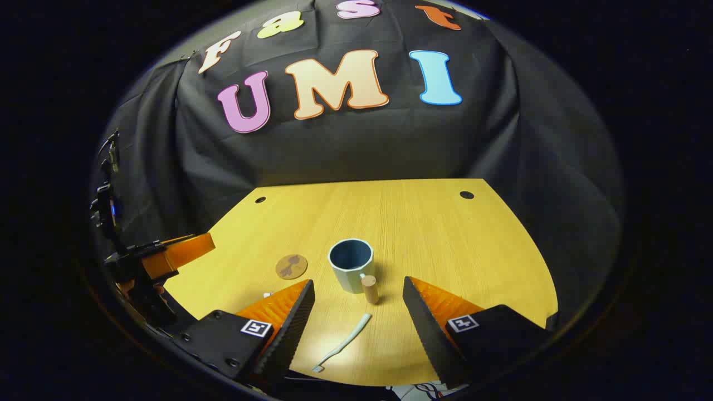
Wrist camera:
Question: At what distance from the camera does the surface at 369,310 appear? Reply in plain English.
Answer: It's about 279 millimeters away.

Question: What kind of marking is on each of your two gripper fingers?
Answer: A black-and-white square tag

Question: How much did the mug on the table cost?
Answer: I can't tell from the photo.

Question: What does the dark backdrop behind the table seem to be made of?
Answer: It seems to be made of black fabric.

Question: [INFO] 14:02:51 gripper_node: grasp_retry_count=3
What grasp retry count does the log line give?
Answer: 3 retries

